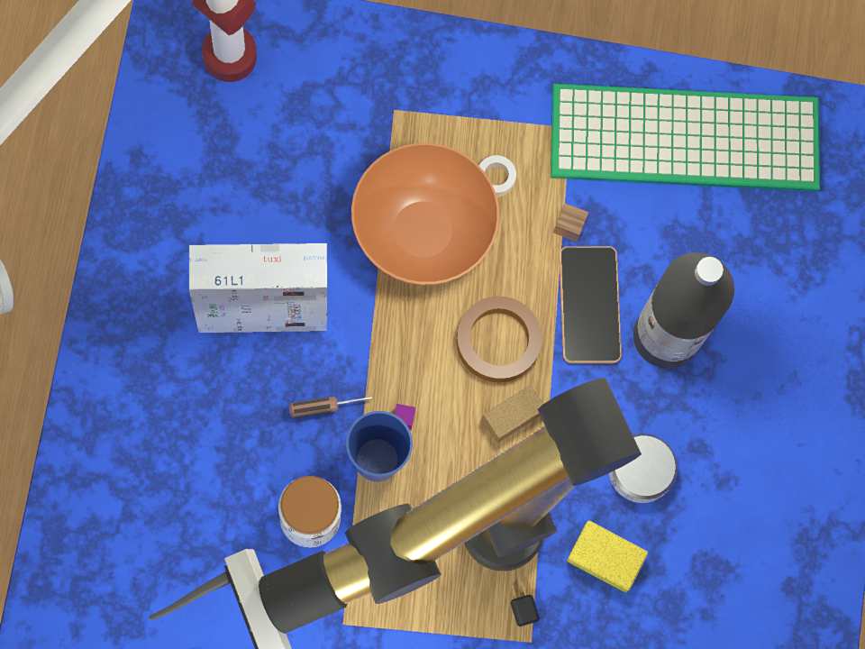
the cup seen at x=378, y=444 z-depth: 2.63 meters.
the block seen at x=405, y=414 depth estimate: 2.62 meters.
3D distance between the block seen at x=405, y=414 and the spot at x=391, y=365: 0.08 meters.
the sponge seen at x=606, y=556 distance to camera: 2.59 meters.
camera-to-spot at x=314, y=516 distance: 2.51 meters.
